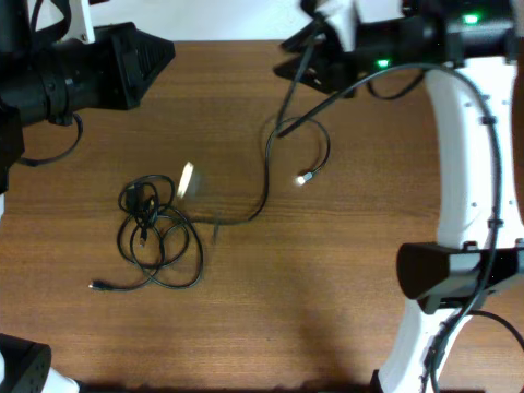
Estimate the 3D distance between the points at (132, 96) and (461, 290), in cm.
39.5
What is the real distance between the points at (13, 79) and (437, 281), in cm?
41.9
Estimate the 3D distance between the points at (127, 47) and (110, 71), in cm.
2.5
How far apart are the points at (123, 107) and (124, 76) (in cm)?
2.6
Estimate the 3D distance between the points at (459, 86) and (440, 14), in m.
0.070
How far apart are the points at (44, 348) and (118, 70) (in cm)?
26.9
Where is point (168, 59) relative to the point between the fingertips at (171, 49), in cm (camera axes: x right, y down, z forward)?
-0.3, 1.2, -0.8
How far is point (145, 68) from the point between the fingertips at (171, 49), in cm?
3.6
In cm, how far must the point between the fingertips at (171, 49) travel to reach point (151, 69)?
3.9
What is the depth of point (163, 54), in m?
0.482
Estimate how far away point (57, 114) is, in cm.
40.3
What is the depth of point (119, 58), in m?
0.394
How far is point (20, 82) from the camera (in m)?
0.367
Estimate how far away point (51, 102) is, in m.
0.388
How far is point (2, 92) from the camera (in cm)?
35.9
